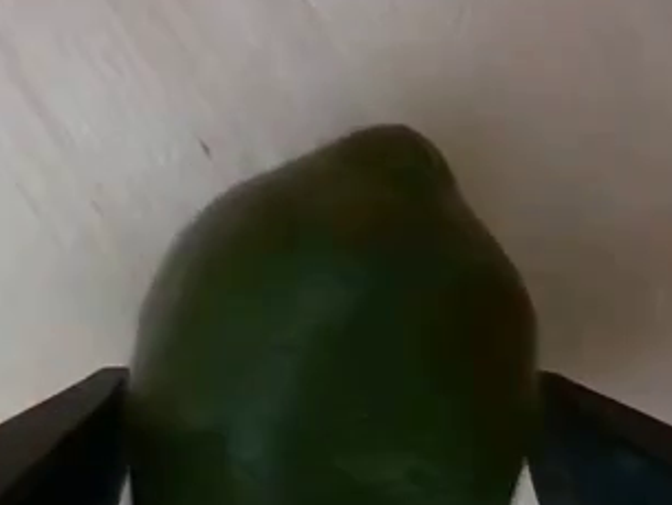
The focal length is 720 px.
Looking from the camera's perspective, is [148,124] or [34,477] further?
[148,124]

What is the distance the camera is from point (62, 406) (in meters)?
0.083

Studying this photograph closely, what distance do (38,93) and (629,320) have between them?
0.107m

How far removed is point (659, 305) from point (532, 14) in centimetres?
5.0

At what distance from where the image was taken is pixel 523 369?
0.283 ft

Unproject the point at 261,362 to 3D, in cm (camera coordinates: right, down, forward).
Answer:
(-0.8, 1.2, 7.8)

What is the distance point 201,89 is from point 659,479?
8.7cm

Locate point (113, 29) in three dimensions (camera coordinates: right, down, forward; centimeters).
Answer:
(-3.8, -3.8, 12.0)

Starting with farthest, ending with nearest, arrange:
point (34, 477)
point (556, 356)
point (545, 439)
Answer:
point (556, 356), point (545, 439), point (34, 477)

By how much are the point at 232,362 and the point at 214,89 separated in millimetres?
57

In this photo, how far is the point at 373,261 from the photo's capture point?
0.078 metres

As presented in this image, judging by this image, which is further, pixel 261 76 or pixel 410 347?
pixel 261 76

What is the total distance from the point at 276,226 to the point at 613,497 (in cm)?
5.0

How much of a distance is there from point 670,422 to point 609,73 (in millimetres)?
57

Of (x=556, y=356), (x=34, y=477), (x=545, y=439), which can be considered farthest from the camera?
(x=556, y=356)

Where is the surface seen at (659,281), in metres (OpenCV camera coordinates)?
(0.051, 0.005, 0.118)

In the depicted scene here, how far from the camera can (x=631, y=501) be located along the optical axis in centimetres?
8.1

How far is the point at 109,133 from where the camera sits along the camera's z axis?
0.400 ft

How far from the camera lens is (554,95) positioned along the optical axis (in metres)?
0.115

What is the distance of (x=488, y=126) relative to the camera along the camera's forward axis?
0.117m

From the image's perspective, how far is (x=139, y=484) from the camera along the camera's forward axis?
3.41 inches

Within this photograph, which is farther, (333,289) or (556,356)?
(556,356)

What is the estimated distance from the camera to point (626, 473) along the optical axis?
0.081 meters
